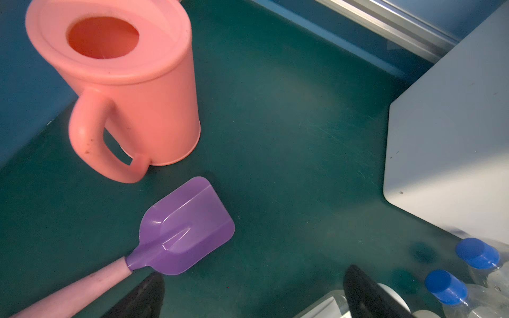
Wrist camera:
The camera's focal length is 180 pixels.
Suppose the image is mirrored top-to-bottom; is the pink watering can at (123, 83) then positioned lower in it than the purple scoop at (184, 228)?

Yes.

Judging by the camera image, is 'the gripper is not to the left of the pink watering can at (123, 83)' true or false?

True.

